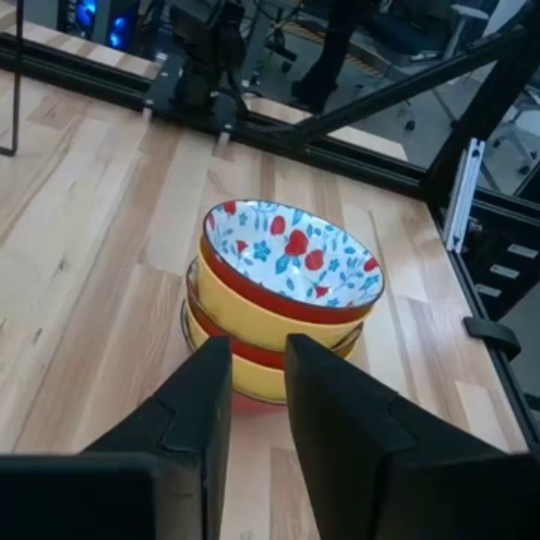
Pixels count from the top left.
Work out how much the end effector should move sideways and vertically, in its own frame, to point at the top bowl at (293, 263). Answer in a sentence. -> You'd move 45mm to the right and 60mm down.
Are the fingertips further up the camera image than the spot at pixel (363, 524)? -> Yes.
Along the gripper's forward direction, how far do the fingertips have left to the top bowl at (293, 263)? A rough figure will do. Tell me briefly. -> The top bowl at (293, 263): 246mm.
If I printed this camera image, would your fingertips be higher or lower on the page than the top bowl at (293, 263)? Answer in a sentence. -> In the camera image, the fingertips appear lower than the top bowl at (293, 263).
